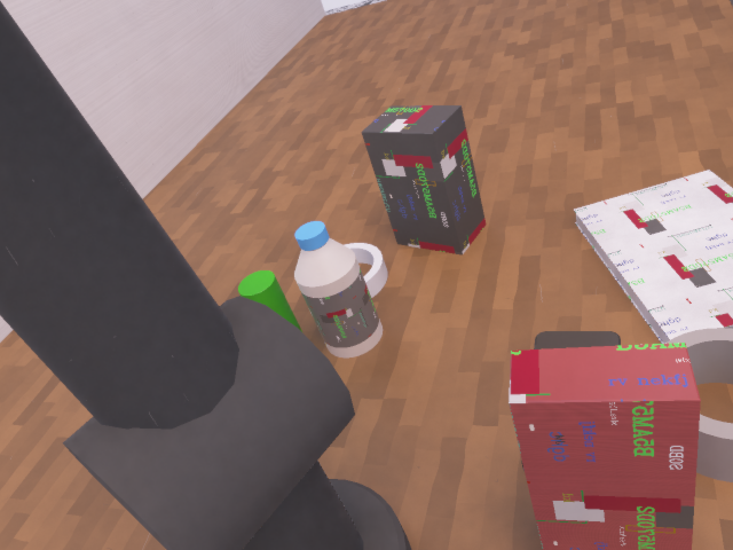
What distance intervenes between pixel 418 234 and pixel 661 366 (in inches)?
17.53

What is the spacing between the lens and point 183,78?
49.31 inches

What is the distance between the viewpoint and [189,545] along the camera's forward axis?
0.262 m

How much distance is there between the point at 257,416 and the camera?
11.30 inches

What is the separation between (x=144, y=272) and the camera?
0.849 feet

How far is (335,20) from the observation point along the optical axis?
180.6 cm

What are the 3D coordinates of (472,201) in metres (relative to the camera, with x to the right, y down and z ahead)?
(0.124, -0.087, 0.691)

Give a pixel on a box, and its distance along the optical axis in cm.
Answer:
(426, 177), 64.6 cm

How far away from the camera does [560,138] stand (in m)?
0.842

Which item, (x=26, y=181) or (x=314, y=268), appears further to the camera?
(x=314, y=268)

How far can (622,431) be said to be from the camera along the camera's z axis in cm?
29.3

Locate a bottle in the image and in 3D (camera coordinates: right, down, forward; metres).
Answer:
(336, 292), at (-0.029, 0.017, 0.563)

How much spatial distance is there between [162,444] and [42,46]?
2.993 ft

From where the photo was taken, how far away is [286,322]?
0.312 m

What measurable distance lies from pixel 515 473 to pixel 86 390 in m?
0.326

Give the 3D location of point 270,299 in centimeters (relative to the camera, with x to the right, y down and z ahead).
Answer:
(-9.9, 2.5, 60.9)

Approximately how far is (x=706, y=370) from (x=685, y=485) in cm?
18.5
